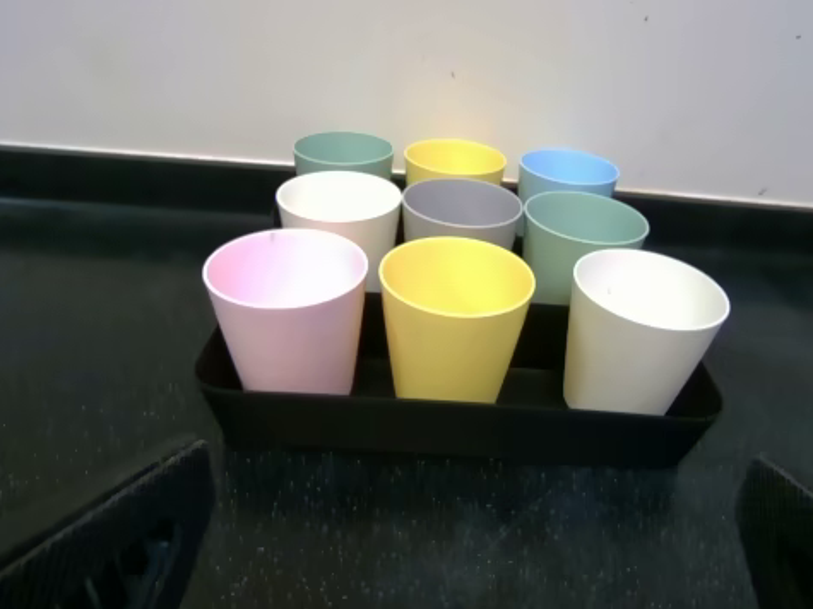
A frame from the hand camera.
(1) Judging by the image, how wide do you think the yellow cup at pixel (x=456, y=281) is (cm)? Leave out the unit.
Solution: 6.8
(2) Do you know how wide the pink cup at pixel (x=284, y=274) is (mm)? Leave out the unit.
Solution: 68
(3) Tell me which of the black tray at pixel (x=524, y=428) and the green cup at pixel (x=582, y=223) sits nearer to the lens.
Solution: black tray
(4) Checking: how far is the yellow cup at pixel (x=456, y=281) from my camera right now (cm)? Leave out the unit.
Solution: 32.4
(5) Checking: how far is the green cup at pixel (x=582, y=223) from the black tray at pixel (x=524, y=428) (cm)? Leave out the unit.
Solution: 18.7
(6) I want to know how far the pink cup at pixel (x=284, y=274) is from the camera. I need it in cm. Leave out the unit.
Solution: 30.4
